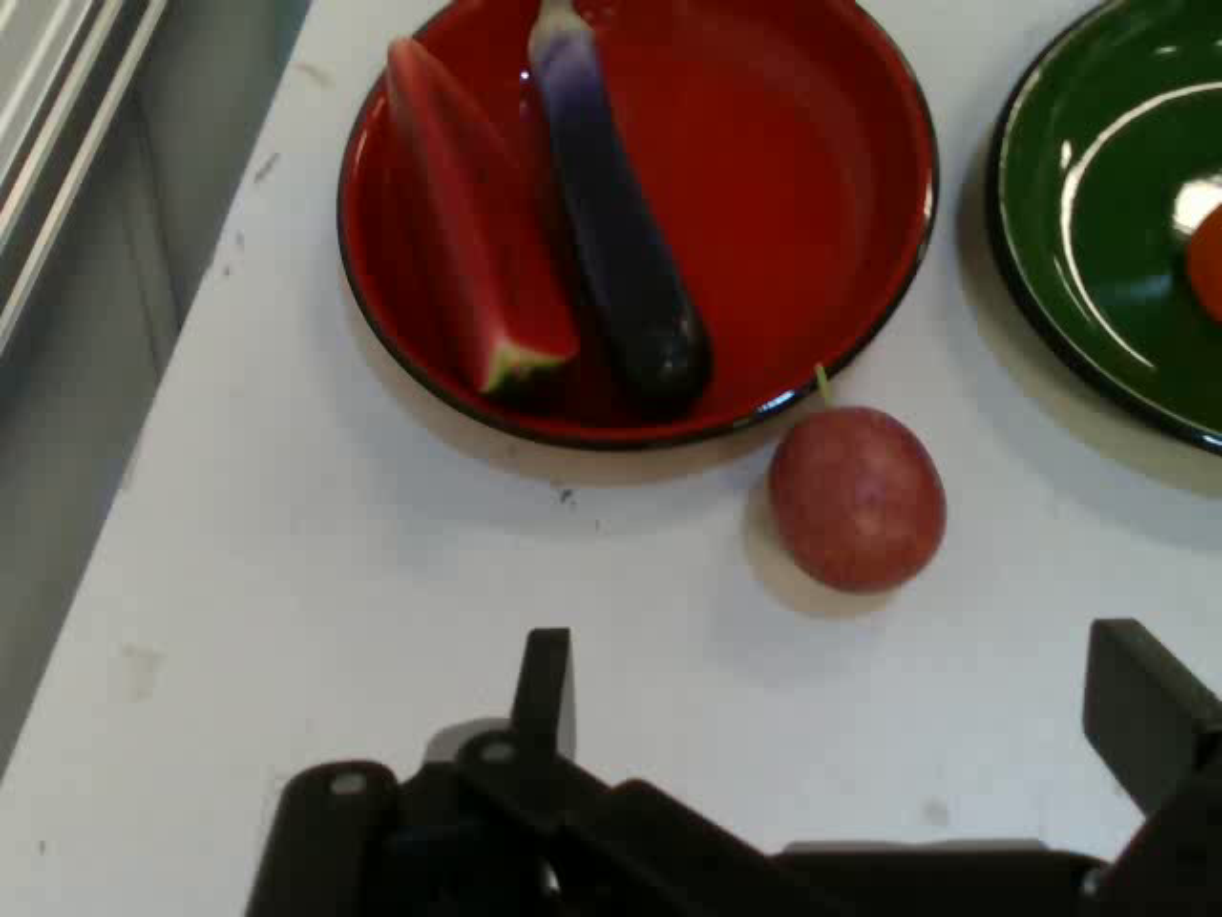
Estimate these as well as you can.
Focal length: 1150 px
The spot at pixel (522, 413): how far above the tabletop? 2.7 centimeters
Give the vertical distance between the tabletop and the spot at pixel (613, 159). 3.9 centimeters
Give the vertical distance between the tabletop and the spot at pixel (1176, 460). 0.0 centimeters
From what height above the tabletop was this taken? 42.6 centimeters
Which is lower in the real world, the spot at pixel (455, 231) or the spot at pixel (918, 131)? the spot at pixel (918, 131)
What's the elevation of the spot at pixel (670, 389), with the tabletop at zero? 3.0 centimeters
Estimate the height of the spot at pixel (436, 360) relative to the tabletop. 2.7 centimeters
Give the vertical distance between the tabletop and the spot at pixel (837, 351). 3.3 centimeters
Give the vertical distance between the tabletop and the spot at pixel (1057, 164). 1.6 centimeters
